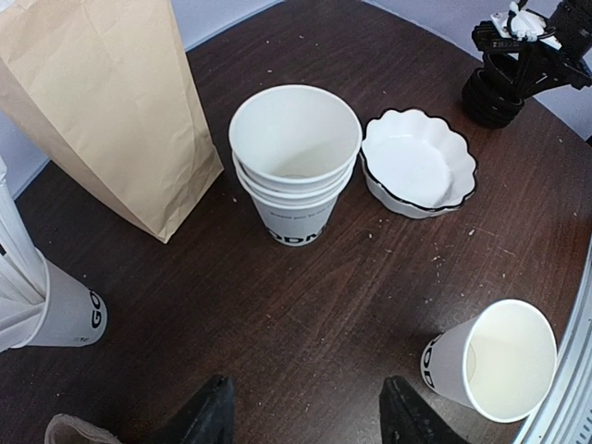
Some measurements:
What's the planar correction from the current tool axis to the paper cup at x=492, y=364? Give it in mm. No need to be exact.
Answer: 174 millimetres right; 125 millimetres down.
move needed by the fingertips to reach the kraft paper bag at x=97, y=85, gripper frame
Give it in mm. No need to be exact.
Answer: 130 millimetres left; 107 millimetres up; 109 millimetres forward.
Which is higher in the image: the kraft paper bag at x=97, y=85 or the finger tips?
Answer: The kraft paper bag at x=97, y=85.
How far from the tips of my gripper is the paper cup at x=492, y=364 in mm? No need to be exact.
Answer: 238 millimetres.
